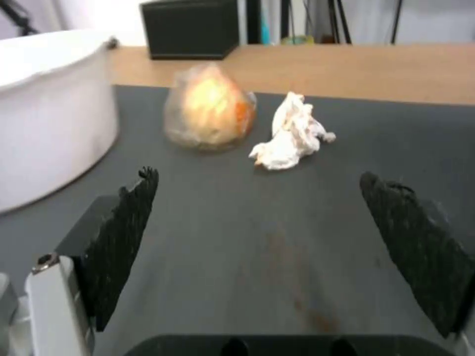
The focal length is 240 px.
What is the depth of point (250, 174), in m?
0.241
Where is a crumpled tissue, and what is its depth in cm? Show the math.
Position in the image: (289, 134)
Edge pixels: (254, 160), (311, 116)
Apparent span = √((311 − 254)² + (160 − 116)²) = 72 px
Real span ≈ 6.7 cm
Distance = focal length × real span ÷ apparent span = 240 × 6.7 ÷ 72 = 22.3 cm
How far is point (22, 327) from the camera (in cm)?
6.5
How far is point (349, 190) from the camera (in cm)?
21.5
